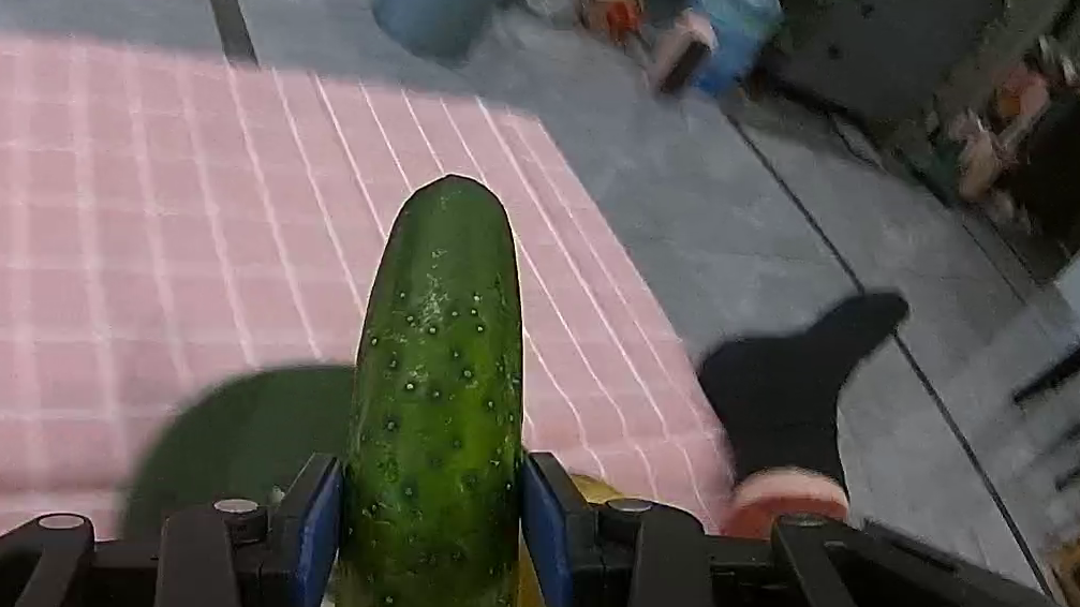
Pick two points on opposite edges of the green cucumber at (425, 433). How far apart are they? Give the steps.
Real span ≈ 3.2 cm
Edge pixels: (349, 431), (521, 437)
Apparent span = √((521 − 349)² + (437 − 431)²) = 172 px
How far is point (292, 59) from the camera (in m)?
1.414
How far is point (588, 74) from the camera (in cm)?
200.2
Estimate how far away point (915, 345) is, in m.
1.899
